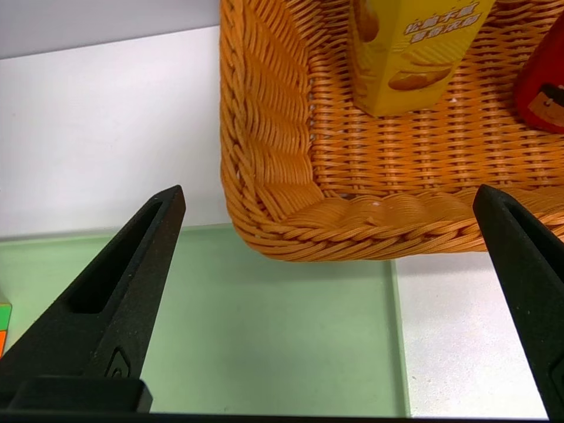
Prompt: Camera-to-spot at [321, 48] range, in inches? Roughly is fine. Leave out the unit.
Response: 11

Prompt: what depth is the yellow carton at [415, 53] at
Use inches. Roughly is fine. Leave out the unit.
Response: 7

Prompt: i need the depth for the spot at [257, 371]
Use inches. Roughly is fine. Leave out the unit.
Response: 10

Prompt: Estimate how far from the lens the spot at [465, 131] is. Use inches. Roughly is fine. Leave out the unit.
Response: 10

